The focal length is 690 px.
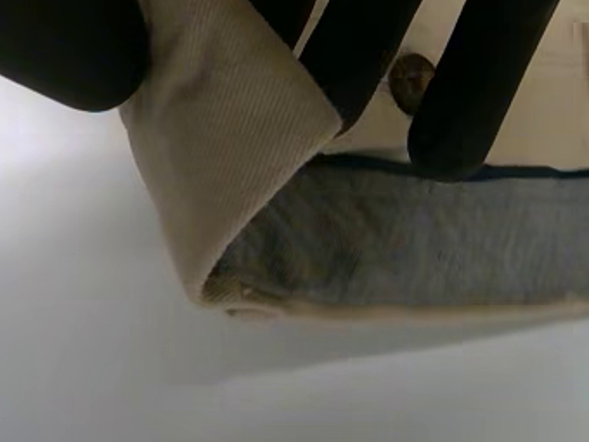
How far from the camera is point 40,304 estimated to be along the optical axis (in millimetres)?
323

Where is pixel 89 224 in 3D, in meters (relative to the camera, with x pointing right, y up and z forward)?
(-0.101, -0.002, 0.329)

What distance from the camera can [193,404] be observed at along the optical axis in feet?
1.07

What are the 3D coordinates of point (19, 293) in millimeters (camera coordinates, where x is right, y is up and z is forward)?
(-132, -35, 322)

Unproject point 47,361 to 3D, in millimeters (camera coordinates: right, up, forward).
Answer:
(-117, -66, 320)

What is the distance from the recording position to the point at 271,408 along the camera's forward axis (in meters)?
0.33

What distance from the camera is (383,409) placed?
1.112 feet

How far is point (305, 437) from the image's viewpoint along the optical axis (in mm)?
333

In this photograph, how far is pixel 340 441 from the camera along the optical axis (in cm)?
33.5

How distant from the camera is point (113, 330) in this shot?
32.6cm

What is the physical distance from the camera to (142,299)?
1.081 feet

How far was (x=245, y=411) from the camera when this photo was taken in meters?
0.33
